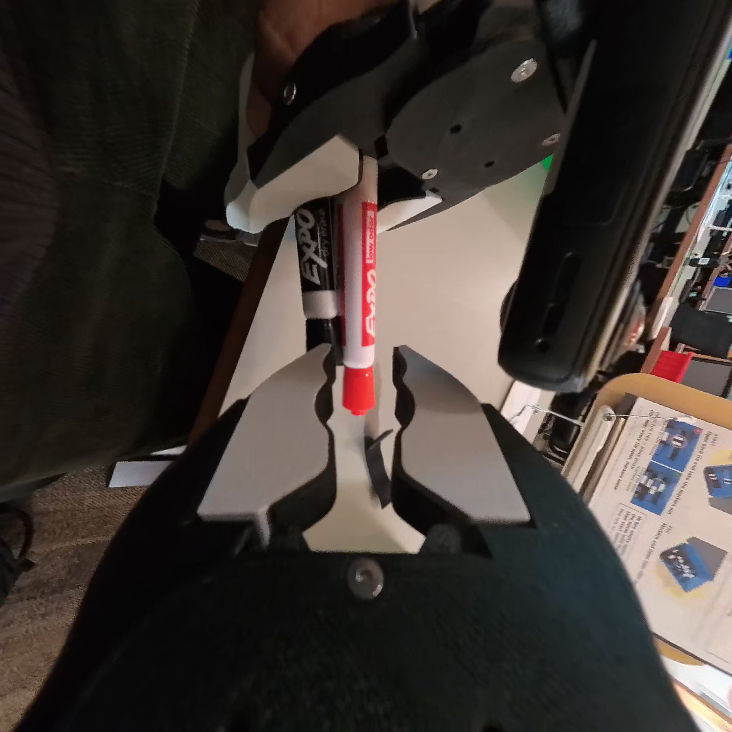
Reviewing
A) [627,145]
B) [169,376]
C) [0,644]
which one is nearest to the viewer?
[627,145]

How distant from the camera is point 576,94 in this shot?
0.234 ft

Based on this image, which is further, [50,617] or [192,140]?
[50,617]

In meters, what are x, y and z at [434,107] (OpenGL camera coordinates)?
(0.019, 0.072, -0.085)

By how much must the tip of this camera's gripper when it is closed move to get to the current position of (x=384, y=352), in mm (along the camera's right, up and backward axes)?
(17, 6, -144)

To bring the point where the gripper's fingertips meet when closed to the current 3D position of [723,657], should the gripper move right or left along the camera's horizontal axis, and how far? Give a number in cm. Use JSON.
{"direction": "right", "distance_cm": 44.4}

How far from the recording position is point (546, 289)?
0.08m

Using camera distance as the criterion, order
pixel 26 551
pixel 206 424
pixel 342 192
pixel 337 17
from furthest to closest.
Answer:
pixel 26 551 > pixel 206 424 > pixel 342 192 > pixel 337 17

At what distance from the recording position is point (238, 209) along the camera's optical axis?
139mm

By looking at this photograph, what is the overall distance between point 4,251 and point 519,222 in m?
0.44

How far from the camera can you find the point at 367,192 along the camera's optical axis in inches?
5.21

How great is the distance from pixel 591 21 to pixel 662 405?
50.7 cm

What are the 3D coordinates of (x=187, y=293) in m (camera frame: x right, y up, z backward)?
(-0.137, 0.056, -0.236)

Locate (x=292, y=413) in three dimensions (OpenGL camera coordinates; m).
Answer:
(-0.021, -0.014, -0.090)

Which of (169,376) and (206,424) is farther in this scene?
(169,376)

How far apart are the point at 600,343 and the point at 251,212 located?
0.14 m

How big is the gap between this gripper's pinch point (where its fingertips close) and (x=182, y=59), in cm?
21.0

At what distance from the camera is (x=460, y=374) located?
0.40m

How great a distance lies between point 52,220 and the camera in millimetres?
148

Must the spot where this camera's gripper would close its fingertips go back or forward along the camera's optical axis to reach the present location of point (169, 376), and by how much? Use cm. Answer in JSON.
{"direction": "forward", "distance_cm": 9.8}

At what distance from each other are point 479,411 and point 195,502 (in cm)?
7.7

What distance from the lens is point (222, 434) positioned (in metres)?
0.08

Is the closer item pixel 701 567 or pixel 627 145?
pixel 627 145

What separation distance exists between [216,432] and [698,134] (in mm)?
2428

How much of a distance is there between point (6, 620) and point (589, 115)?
4.369 ft

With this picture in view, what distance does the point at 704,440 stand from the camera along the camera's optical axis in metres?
0.40

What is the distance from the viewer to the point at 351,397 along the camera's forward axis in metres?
0.16
